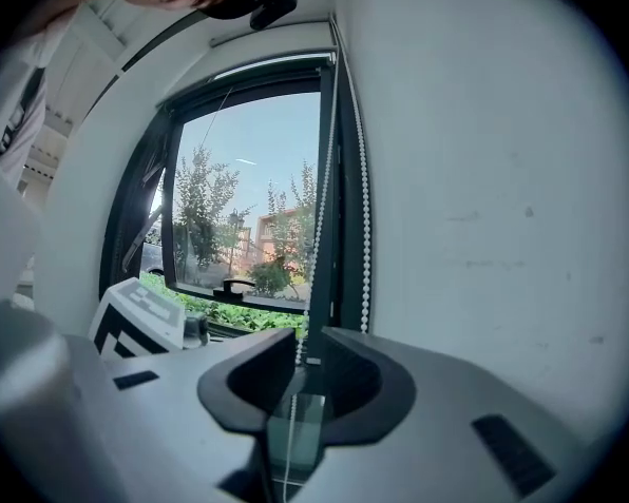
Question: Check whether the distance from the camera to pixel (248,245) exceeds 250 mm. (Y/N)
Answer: Y.

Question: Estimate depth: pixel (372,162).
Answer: Around 207 mm.

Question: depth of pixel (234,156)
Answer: Around 473 mm.

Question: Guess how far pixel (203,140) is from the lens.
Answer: Around 481 mm.

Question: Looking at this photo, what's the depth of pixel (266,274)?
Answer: Around 488 mm.

